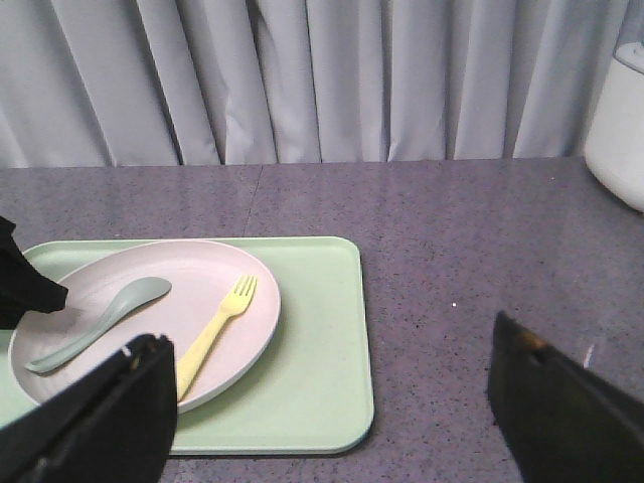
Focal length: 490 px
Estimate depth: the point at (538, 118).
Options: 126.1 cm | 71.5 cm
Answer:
71.5 cm
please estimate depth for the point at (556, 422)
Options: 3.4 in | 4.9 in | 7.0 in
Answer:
3.4 in
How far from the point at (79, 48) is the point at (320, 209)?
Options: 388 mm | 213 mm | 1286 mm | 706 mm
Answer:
388 mm
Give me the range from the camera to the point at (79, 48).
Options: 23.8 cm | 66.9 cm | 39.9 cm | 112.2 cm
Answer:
66.9 cm
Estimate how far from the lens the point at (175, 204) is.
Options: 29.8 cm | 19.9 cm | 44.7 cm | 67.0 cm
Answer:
67.0 cm
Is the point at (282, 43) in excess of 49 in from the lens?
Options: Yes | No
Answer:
No
